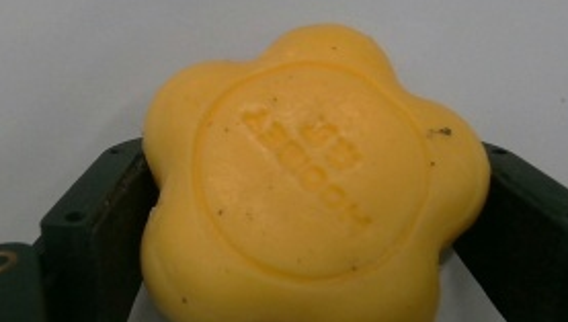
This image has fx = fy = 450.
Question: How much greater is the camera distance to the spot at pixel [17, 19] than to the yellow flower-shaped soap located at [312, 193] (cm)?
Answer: About 5.3 cm

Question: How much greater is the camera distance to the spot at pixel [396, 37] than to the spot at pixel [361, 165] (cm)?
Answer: About 5.6 cm

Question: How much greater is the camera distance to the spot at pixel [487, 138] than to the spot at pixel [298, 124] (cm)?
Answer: About 4.6 cm

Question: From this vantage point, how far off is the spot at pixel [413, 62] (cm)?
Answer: About 12.2 cm

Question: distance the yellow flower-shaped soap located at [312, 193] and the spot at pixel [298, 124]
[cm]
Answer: About 1.1 cm

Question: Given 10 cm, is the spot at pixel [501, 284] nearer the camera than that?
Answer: Yes

